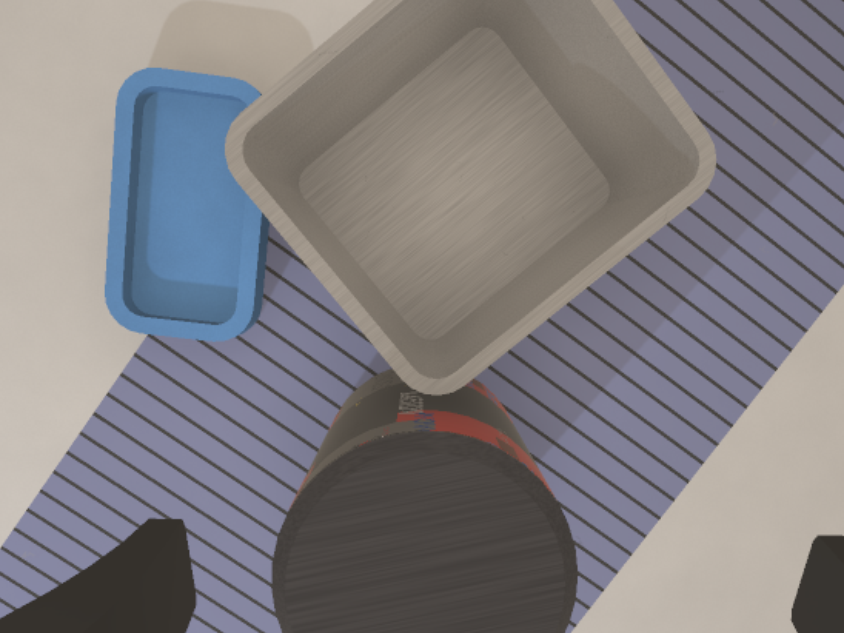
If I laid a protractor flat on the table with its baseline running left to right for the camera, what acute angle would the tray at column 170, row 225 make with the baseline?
83 degrees

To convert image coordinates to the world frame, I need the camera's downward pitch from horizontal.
85 degrees

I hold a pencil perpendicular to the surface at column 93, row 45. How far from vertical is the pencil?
0 degrees

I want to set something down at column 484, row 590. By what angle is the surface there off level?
0 degrees

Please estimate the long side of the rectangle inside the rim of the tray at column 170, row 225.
8 cm

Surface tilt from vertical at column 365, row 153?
90 degrees

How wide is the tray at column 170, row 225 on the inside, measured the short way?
4 cm

